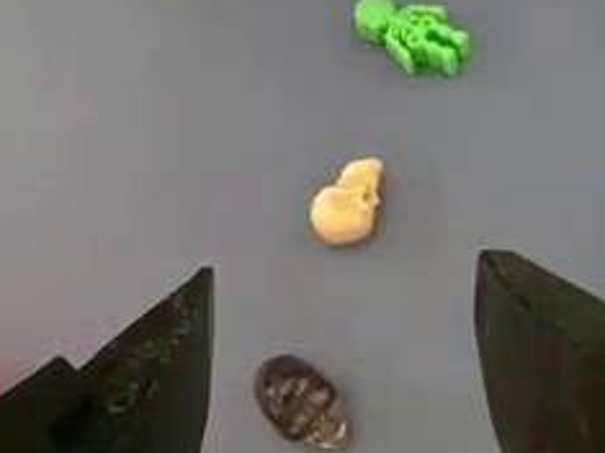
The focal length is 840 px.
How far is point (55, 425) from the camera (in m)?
0.063
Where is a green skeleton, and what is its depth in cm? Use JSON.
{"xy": [415, 34], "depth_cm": 23.1}
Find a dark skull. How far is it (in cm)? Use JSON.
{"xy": [297, 395], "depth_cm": 19.3}
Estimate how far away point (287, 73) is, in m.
0.254
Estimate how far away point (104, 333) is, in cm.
23.4
